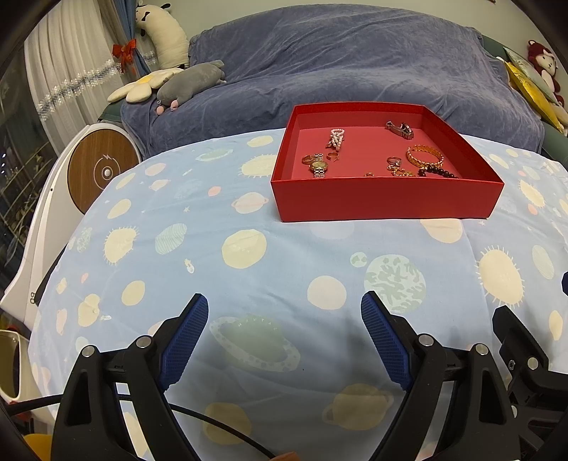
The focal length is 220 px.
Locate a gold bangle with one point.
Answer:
(425, 156)

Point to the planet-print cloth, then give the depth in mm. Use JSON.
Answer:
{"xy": [248, 277], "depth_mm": 183}

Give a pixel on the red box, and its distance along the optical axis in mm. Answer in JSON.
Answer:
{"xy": [386, 200], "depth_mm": 179}

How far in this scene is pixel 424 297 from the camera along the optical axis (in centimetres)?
14.0

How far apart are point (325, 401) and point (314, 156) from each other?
0.279 m

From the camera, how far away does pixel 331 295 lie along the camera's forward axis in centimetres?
15.8

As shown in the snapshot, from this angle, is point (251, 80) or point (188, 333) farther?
point (251, 80)

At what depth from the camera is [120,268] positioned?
21.8 centimetres

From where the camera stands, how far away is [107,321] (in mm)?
169

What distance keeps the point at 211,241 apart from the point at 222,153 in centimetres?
21.5

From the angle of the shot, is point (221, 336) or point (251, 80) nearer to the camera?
point (221, 336)

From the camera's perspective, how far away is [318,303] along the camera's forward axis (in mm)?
157

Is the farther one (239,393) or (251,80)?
(251,80)

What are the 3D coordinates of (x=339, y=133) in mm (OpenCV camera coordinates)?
(85, -164, 309)

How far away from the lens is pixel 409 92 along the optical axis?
23.27 inches

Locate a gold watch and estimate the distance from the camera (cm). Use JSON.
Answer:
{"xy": [317, 166], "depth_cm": 26.0}

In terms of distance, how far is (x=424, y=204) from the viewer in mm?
174

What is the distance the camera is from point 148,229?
255 mm

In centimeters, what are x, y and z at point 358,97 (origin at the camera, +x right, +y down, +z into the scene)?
(26.8, -51.9, 65.5)

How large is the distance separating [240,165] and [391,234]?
234mm

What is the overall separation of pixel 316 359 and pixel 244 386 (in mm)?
53
